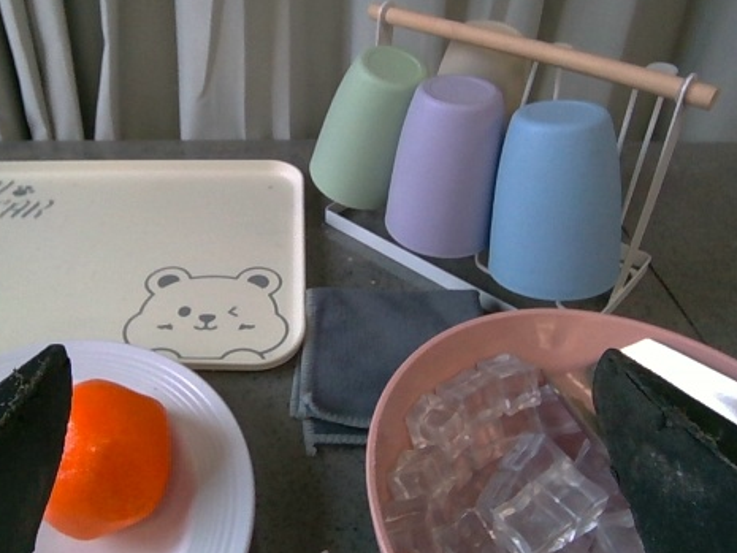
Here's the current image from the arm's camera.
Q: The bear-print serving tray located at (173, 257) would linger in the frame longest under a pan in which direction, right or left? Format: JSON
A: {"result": "left"}
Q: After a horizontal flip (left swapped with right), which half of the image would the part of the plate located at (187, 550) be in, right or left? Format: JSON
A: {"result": "right"}
